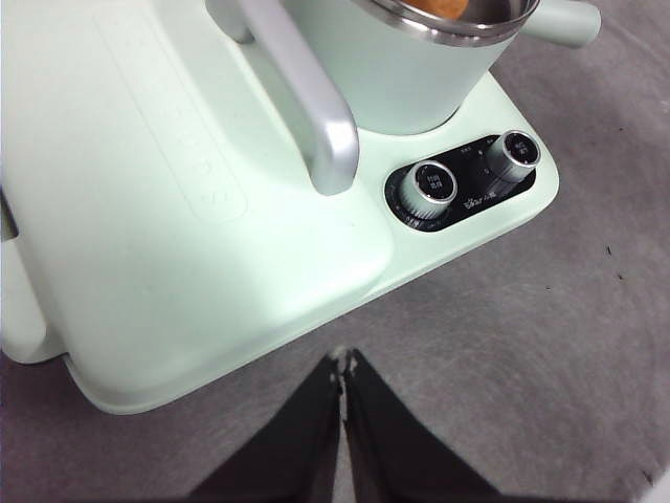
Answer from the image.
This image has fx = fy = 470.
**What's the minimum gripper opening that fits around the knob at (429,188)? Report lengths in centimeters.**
Somewhere near 3.2 cm.

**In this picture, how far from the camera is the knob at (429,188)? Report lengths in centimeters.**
Its depth is about 29.6 cm.

